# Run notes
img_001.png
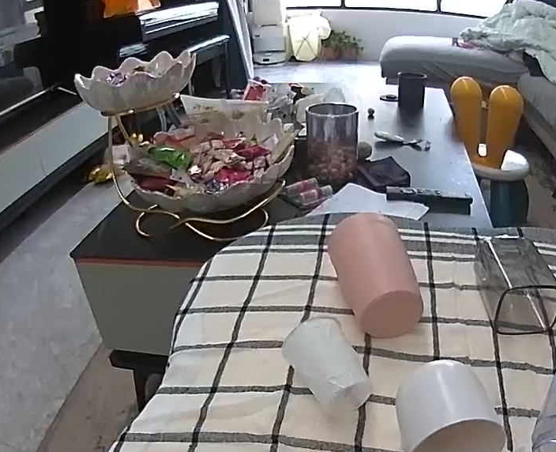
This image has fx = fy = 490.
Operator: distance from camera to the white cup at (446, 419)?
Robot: 26.2 cm
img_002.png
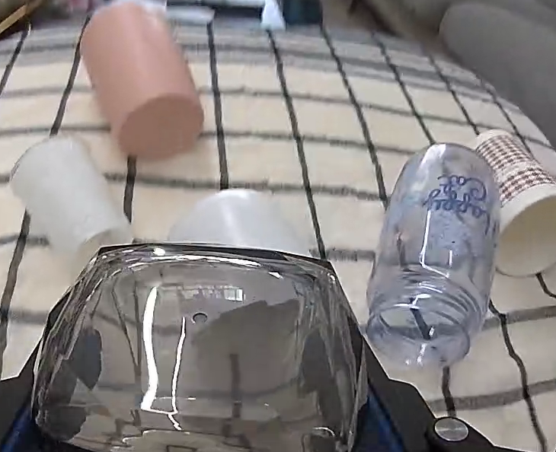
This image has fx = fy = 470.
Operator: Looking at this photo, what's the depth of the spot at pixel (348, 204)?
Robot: 31.6 cm
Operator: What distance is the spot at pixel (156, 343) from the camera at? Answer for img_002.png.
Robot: 8.8 cm
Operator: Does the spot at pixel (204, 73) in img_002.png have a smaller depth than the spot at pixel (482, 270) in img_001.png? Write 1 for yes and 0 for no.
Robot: 1
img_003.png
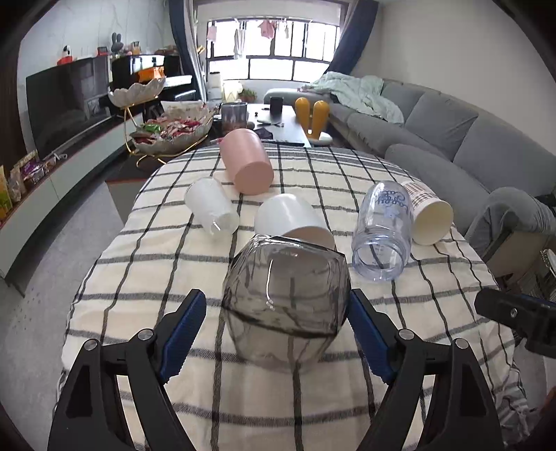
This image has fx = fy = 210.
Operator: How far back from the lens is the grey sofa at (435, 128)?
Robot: 115.6 cm
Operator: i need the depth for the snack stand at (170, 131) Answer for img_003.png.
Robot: 55.5 cm
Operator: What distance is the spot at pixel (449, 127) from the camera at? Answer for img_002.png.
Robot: 40.5 cm
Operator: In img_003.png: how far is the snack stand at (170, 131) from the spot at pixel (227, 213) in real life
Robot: 53.2 cm
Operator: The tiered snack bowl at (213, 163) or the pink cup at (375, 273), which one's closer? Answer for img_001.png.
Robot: the pink cup
